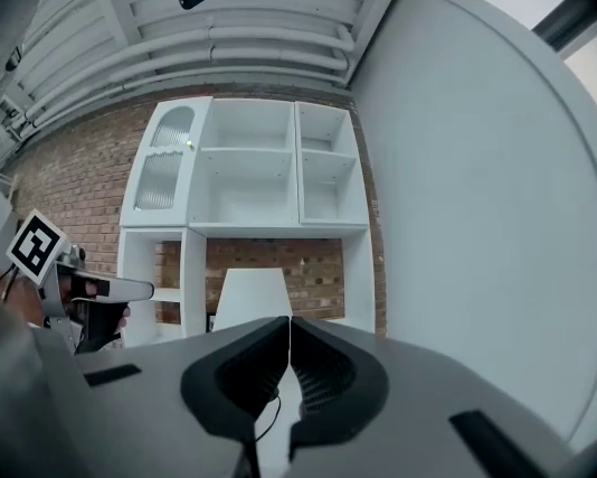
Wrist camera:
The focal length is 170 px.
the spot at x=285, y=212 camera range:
85 centimetres
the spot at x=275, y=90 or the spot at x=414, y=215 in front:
The spot at x=414, y=215
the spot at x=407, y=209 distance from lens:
83 centimetres
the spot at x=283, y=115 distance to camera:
78 centimetres
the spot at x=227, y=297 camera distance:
37 centimetres
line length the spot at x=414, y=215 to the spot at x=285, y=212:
67 centimetres
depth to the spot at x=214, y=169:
72 centimetres
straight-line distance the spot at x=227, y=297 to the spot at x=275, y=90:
154 centimetres
